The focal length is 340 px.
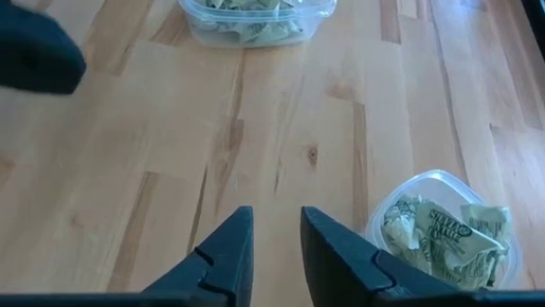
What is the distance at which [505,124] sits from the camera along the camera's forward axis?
0.359 meters

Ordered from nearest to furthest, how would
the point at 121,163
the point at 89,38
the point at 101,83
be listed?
the point at 121,163 → the point at 101,83 → the point at 89,38

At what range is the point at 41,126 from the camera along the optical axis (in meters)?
0.246

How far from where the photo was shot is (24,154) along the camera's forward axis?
23.3 cm

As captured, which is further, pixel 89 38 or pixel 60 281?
pixel 89 38

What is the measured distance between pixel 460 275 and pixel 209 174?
178 millimetres

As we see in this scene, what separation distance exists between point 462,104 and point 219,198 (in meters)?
0.268

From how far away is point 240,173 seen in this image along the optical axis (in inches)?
10.41

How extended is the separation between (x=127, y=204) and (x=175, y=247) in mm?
45

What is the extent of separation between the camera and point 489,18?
451 millimetres

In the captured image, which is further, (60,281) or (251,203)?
(251,203)

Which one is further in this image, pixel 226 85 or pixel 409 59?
pixel 409 59

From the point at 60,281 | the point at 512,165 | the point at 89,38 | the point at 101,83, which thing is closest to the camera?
the point at 60,281

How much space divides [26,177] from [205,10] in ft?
0.612

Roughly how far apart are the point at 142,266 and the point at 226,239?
163 mm

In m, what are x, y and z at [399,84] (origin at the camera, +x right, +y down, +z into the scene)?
(0.126, -0.069, 0.353)

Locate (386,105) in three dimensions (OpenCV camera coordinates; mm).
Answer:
(108, -45, 335)

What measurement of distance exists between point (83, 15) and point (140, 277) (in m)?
0.245

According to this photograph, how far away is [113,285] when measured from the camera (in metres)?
0.205

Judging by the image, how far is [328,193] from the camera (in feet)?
0.895

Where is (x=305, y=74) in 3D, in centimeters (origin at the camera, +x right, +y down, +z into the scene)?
(3.0, -7.4, 33.2)

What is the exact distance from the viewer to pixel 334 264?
0.258ft

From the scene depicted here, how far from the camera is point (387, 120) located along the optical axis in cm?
32.6
